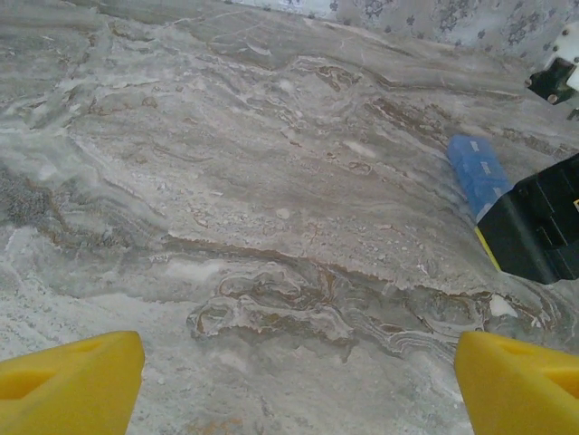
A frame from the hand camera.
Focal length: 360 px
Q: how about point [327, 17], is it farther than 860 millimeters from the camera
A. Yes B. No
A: B.
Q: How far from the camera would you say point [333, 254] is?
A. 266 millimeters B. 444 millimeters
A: A.
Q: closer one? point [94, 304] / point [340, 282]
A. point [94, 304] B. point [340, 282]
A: A.
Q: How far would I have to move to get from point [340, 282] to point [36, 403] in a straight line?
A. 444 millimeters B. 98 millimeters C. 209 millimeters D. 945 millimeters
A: C.
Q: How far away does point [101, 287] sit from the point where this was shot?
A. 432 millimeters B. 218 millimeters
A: B.
